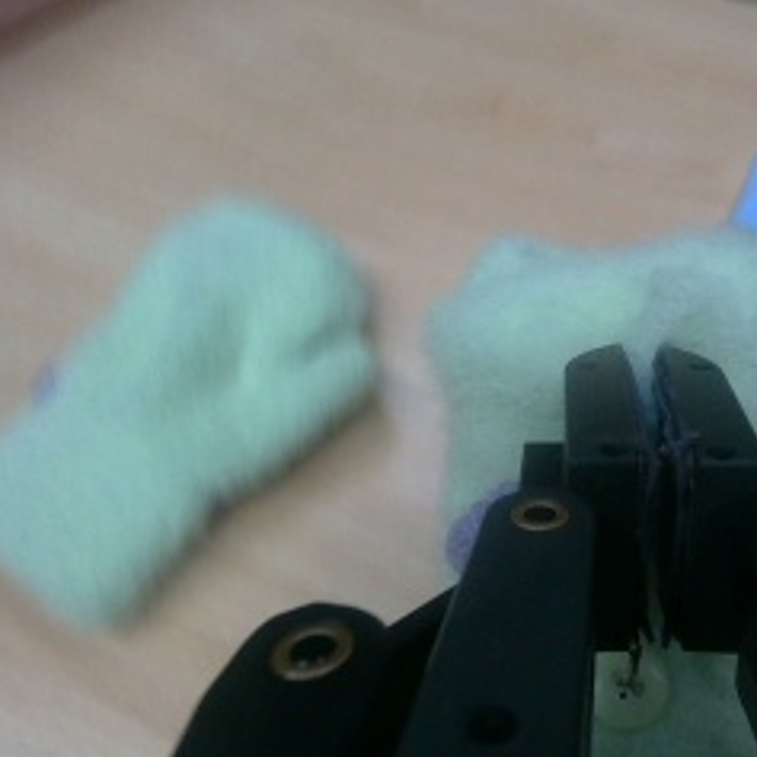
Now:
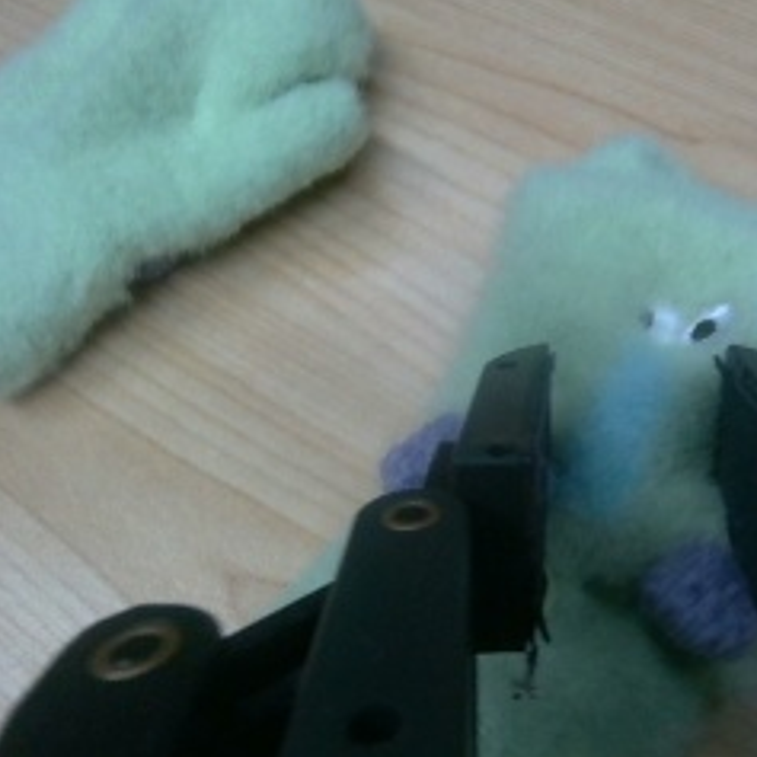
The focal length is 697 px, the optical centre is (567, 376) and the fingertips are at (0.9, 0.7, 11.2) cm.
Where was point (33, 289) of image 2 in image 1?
[134, 530]
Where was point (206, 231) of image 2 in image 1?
[265, 469]
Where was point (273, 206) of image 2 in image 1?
[312, 442]
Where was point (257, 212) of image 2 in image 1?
[300, 447]
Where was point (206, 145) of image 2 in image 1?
[254, 397]
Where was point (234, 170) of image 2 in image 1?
[283, 419]
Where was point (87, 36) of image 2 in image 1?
[148, 322]
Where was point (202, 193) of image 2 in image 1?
[260, 439]
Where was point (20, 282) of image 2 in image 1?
[127, 531]
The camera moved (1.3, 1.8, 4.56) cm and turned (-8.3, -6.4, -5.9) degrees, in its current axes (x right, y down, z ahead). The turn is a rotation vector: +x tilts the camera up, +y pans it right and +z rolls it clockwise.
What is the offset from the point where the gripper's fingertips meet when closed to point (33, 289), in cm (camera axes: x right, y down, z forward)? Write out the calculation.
In image 1: (134, 530)
Lens distortion: small
With the camera's turn undone = (134, 530) rotated by (8.3, 6.4, 5.9) degrees = (234, 383)
Disparity in x = 234 - 33 = 201 px
Pixels from centre = 234 - 567 = -333 px
Depth = (focal length · move right - pixels from centre · move ahead) / disparity = (697 · 1.3 - (-333) · 4.56) / 201 = (906.1 - (-1518.48)) / 201 = 2424.58 / 201 = 12.1 cm
Right of the camera = (x - centre x) · depth / focal length = (33 - 567) · 12.1 / 697 = -9.3 cm
Down from the camera = (y - centre y) · depth / focal length = (289 - 376) · 12.1 / 697 = -1.5 cm
Offset = (right, down, depth) - fingertips = (-9.3, -1.5, 12.1) - (0.9, 0.7, 11.2) = (-10.2, -2.2, 0.9) cm
If I closed now, would that point be between the fingertips? no
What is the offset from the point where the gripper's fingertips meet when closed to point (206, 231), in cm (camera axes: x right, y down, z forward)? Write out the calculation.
In image 1: (265, 469)
Lens distortion: small
With the camera's turn undone = (265, 469) rotated by (8.3, 6.4, 5.9) degrees = (352, 340)
Disparity in x = 352 - 206 = 146 px
Pixels from centre = 352 - 567 = -215 px
Depth = (focal length · move right - pixels from centre · move ahead) / disparity = (697 · 1.3 - (-215) · 4.56) / 146 = (906.1 - (-980.4)) / 146 = 1886.5 / 146 = 12.9 cm
Right of the camera = (x - centre x) · depth / focal length = (206 - 567) · 12.9 / 697 = -6.7 cm
Down from the camera = (y - centre y) · depth / focal length = (231 - 376) · 12.9 / 697 = -2.7 cm
Offset = (right, down, depth) - fingertips = (-6.7, -2.7, 12.9) - (0.9, 0.7, 11.2) = (-7.6, -3.4, 1.7) cm
If I closed now, would that point be between the fingertips? no
